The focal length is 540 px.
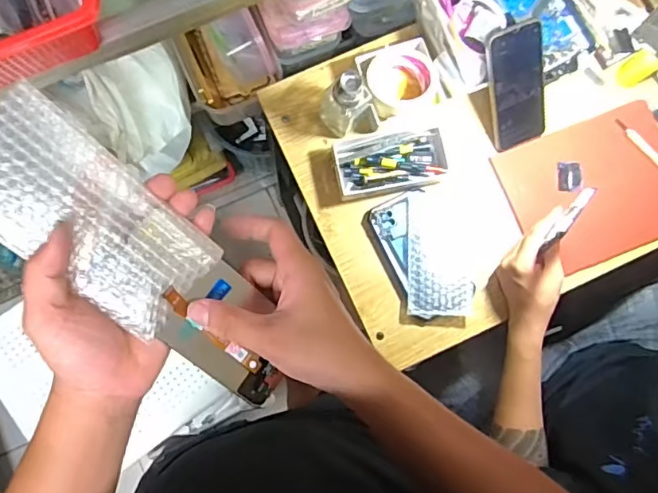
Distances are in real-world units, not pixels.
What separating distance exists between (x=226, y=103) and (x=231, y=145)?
0.247 metres

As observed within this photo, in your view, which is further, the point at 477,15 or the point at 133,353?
the point at 477,15

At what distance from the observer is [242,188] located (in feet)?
4.451

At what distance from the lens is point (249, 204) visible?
1.439m

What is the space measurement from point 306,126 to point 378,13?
26.1cm

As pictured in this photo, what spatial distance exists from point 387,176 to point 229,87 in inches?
13.68

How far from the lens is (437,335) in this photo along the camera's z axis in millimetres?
754

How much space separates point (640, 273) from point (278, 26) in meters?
0.713

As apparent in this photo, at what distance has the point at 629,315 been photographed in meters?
0.875

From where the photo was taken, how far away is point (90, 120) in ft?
2.682

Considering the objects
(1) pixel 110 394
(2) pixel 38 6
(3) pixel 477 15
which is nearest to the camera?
(1) pixel 110 394

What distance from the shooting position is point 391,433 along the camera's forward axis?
0.385 metres

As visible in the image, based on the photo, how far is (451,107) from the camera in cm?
76.5

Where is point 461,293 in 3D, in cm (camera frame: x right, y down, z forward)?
(18.3, 6.4, 74.4)

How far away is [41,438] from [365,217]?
518 mm

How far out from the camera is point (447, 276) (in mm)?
747

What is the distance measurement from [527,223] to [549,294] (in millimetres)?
113

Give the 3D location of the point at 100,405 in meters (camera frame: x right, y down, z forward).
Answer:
(-0.150, 0.105, 0.346)

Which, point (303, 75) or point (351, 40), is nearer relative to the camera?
point (303, 75)

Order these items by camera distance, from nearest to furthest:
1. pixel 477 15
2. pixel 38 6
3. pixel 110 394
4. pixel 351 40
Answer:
pixel 110 394, pixel 38 6, pixel 477 15, pixel 351 40

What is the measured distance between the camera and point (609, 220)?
0.784 m

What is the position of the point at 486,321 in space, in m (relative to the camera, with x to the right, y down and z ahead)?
(0.222, 0.106, 0.762)
